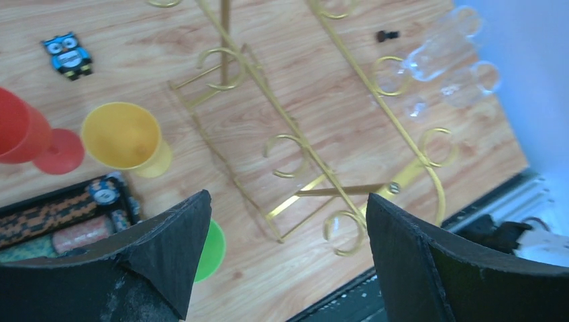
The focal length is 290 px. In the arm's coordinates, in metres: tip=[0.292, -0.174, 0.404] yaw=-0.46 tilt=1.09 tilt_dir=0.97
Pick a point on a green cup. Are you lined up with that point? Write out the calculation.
Green cup: at (214, 246)
Going straight down, the gripper lands at: (231, 210)
Offset right in the picture ~ -0.030 m
Offset up in the picture ~ -0.048 m
Picture right, in the arm's axes = (cos(yaw), sin(yaw)) = (cos(-0.46), sin(-0.46)) = (0.896, -0.444)
Picture up, in the arm's axes = (-sin(yaw), cos(yaw)) = (0.444, 0.896)
Move = offset right * picture right + offset up * picture up = -0.030 * (0.896, -0.444) + (-0.048) * (0.444, 0.896) = (-0.048, -0.030) m
Goal = tip + move = (0.292, -0.174) + (-0.048, -0.030) = (0.244, -0.204) m
Length of the move = sqrt((-0.048)**2 + (-0.030)**2) = 0.057 m
Lined up (within 0.02 m)? 0.057 >= 0.02, so no
